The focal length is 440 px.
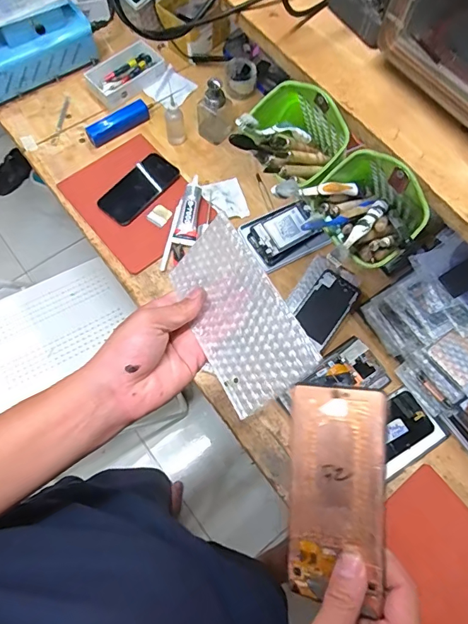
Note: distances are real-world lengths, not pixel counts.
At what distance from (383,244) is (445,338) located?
0.274 m

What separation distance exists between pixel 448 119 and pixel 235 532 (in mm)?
1212

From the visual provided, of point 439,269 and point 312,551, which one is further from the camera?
point 439,269

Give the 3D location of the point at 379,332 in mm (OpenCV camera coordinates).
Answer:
(235, 33, 706)

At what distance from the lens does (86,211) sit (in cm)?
80.9

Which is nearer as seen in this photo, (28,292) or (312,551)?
(312,551)

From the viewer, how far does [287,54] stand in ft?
1.433

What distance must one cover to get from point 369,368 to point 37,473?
52.7 cm

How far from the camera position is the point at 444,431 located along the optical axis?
690 millimetres

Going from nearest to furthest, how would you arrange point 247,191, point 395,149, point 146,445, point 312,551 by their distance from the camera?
point 312,551, point 395,149, point 247,191, point 146,445

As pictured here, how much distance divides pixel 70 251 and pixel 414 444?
1.272m

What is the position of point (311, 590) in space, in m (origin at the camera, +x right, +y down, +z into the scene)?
(0.057, 0.205, 0.320)

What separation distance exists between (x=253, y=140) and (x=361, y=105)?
0.351 feet

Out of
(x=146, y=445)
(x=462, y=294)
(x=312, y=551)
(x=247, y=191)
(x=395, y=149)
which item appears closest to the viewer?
(x=312, y=551)

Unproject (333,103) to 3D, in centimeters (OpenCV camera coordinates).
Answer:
(9.7, -20.3, 42.4)

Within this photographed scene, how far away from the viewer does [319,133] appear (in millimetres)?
490

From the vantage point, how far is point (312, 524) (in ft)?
1.063

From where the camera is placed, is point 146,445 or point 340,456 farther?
point 146,445

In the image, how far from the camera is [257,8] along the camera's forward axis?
0.447 meters

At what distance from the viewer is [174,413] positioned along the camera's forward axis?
1339 mm

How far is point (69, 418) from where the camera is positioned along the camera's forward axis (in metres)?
0.342

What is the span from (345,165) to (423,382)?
395 mm

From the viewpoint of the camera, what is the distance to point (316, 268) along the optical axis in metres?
0.751
